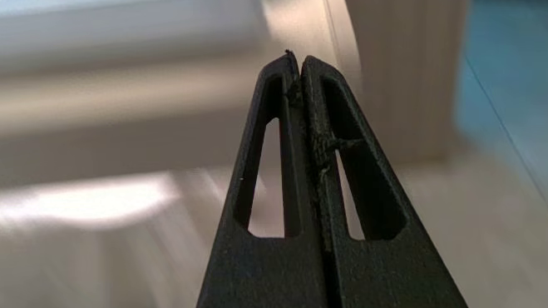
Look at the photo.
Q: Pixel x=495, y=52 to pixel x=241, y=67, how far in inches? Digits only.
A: 58.2
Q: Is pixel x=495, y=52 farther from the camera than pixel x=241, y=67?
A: yep
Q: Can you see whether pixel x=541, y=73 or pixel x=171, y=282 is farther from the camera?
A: pixel x=541, y=73
